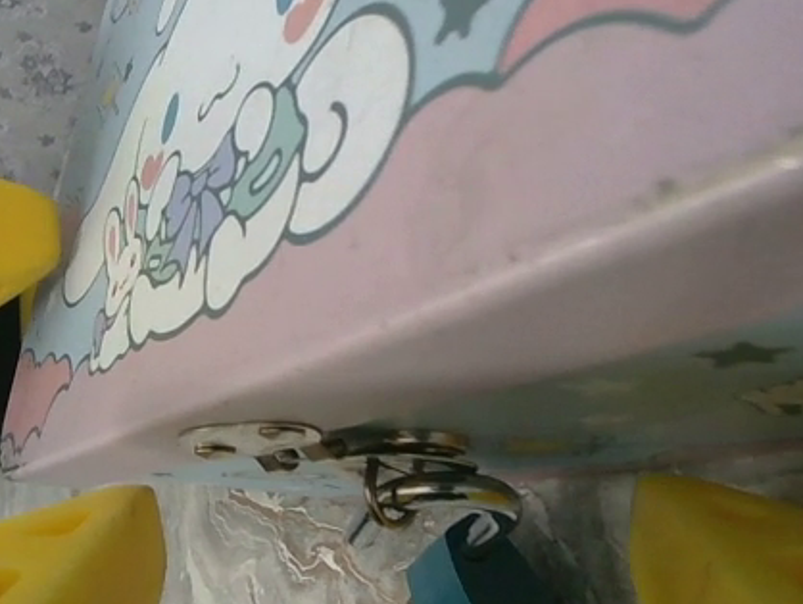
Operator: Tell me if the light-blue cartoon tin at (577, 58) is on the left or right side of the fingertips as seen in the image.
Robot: right
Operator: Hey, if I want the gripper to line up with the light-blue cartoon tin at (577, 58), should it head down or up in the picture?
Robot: up
